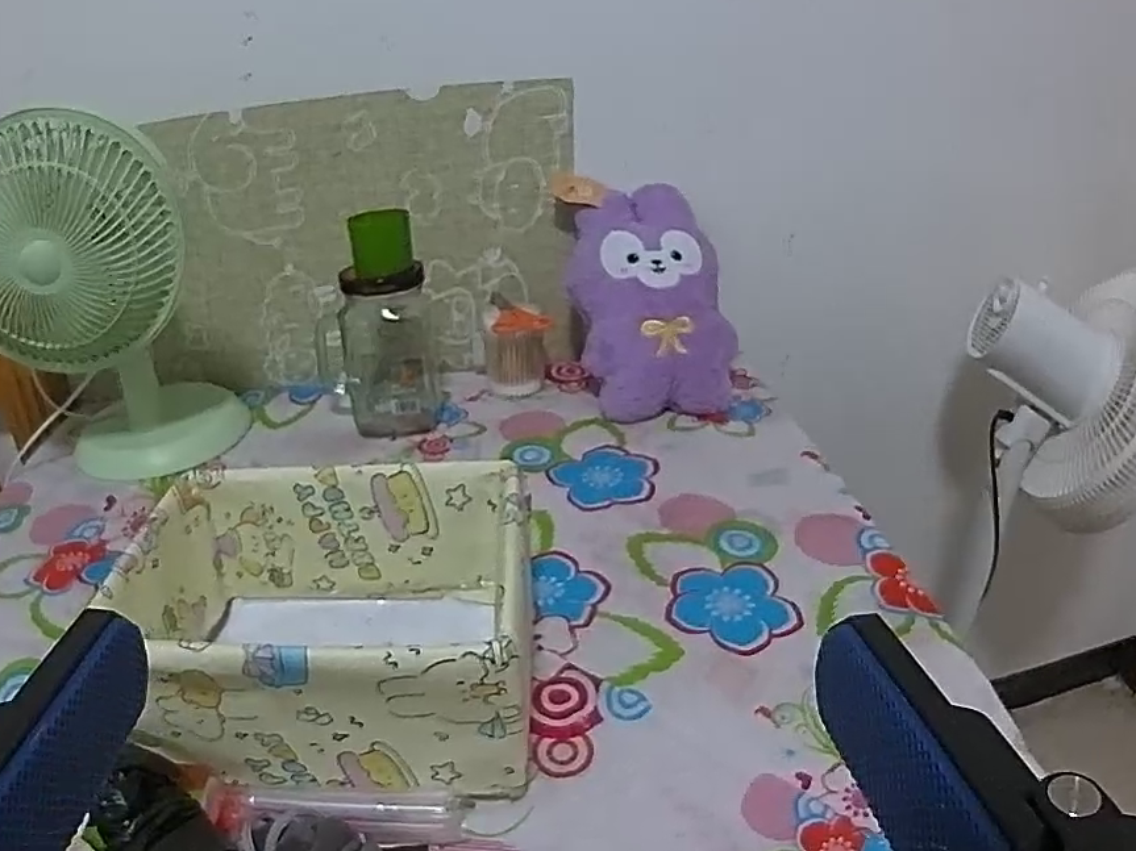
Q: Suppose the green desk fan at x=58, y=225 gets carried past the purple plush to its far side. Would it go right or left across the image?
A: right
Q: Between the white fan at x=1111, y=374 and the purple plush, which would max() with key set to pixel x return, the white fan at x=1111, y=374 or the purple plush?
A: the white fan
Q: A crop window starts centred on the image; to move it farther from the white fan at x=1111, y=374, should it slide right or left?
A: left
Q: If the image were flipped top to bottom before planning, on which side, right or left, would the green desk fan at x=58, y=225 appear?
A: left
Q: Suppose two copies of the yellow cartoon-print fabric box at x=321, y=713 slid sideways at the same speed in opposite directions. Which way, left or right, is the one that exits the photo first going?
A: left
